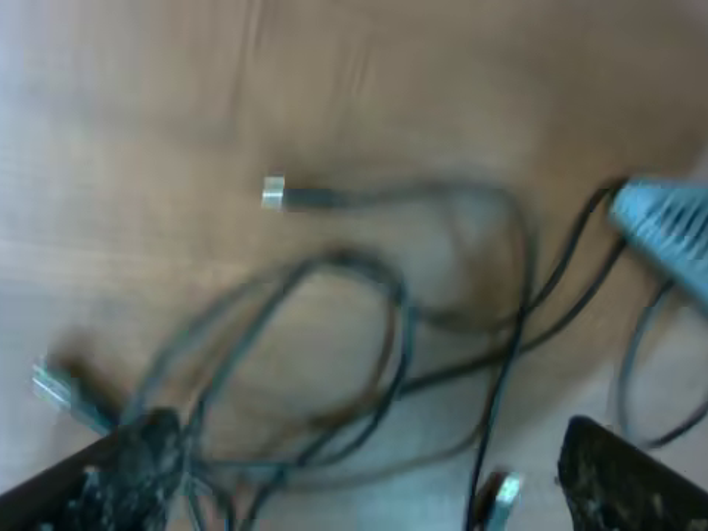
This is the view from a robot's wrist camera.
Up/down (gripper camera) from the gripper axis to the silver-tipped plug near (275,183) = up
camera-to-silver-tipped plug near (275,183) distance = 16 centimeters
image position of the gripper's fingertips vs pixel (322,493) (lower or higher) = higher
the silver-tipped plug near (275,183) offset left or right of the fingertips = 3 centimeters to the left
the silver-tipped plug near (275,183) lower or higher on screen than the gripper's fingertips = higher
